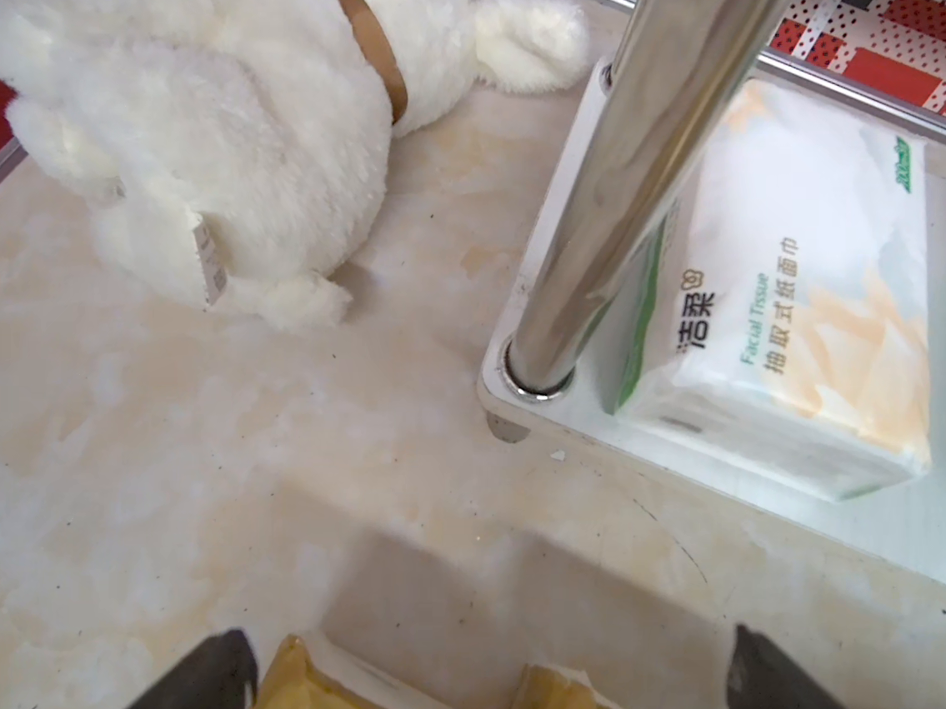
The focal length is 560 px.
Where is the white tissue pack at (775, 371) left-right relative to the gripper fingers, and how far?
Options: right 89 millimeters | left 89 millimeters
right 89 millimeters
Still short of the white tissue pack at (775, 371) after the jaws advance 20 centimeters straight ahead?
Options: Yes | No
No
